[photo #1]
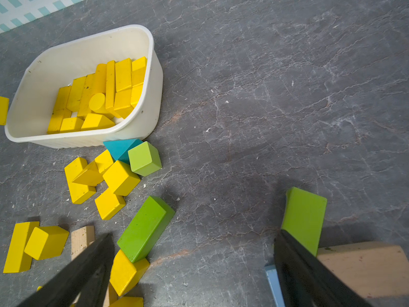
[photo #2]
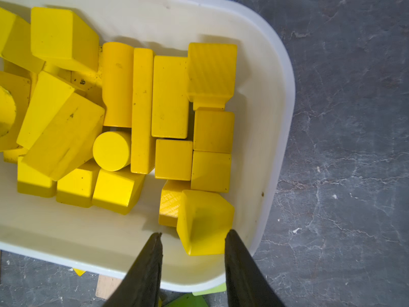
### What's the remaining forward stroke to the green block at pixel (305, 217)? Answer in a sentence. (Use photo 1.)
The forward offset of the green block at pixel (305, 217) from the gripper's fingertips along the gripper's pointing direction is 50 millimetres.

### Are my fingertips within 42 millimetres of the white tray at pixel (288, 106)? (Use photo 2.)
No.

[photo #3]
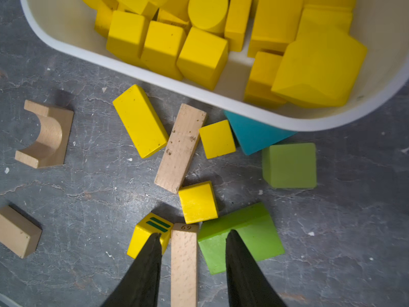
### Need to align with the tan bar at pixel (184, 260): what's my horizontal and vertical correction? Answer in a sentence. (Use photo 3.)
To aim the arm at the tan bar at pixel (184, 260), jog it 8 millimetres to the left and 71 millimetres down.

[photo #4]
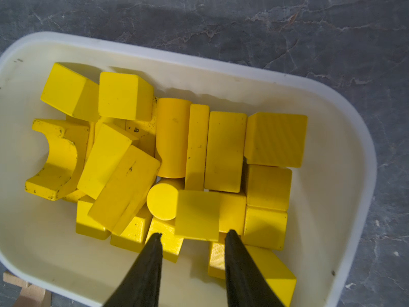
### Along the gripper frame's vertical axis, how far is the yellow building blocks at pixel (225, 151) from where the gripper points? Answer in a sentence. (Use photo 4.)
From the hand camera's perspective, the yellow building blocks at pixel (225, 151) is offset from the gripper centerline by 25 millimetres up.

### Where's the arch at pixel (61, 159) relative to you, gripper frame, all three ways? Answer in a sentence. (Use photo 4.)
To bring the fingertips to the arch at pixel (61, 159), the gripper must move 116 millimetres to the left, 12 millimetres up and 69 millimetres forward.

